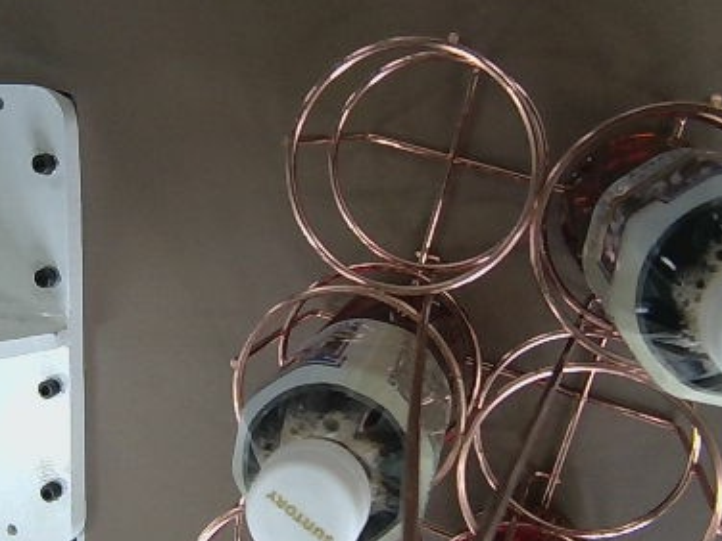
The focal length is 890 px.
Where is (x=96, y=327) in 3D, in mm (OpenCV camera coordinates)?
(-144, 31, 477)

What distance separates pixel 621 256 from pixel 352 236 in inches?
6.78

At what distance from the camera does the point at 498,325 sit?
1.391 ft

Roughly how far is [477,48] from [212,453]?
24.4 cm

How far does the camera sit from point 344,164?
43.2 centimetres

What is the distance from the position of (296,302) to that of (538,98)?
0.471ft

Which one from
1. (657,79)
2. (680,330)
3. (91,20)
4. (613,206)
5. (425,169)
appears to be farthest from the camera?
(91,20)

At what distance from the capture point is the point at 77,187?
1.532ft

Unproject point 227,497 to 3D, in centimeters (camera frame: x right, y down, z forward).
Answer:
(-7.1, 12.2, 47.1)

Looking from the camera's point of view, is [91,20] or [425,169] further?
[91,20]

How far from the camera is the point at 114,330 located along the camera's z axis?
47.5 centimetres

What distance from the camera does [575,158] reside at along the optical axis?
15.65 inches

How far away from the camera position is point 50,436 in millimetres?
480

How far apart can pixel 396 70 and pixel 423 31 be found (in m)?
0.021

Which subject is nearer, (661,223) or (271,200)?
(661,223)

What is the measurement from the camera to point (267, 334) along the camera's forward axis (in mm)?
451

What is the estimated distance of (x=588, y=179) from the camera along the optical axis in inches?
14.96

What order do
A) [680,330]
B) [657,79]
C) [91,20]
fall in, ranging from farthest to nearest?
[91,20] > [657,79] > [680,330]

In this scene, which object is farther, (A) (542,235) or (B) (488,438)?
(B) (488,438)

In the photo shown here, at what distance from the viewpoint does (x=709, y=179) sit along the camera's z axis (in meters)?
0.259

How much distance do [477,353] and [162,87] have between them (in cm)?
20.5

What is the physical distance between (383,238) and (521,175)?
0.232 ft

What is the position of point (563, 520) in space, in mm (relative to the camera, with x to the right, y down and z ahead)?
(96, 119, 427)
